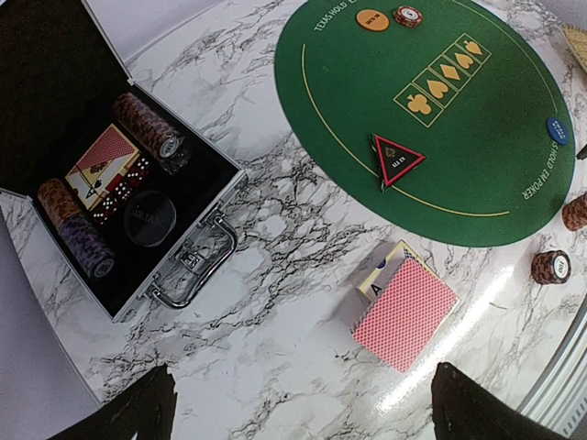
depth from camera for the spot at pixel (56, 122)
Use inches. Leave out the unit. 10.0
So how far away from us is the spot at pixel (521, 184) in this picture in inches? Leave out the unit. 12.9
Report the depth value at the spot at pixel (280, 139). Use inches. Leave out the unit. 13.3
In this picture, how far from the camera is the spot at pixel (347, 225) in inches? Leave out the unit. 12.5
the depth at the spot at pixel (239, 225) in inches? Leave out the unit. 12.4
